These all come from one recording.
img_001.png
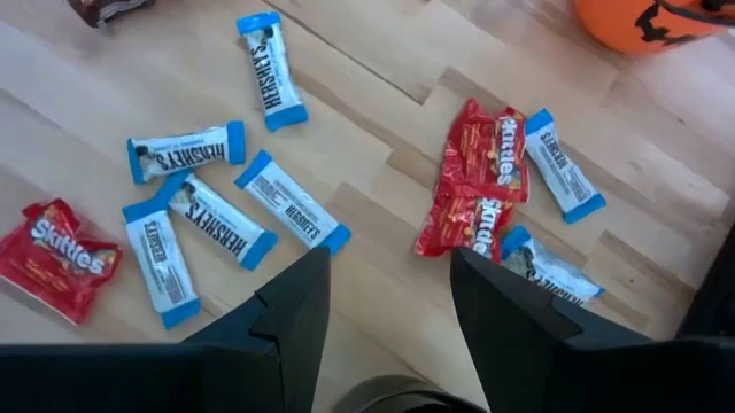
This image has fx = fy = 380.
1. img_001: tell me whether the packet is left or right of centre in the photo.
Left.
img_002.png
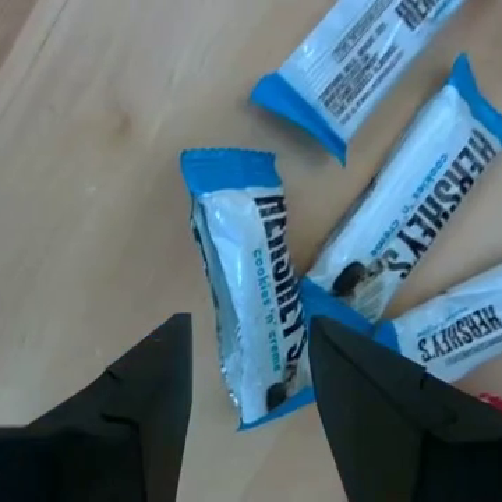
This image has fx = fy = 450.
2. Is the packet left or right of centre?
Right.
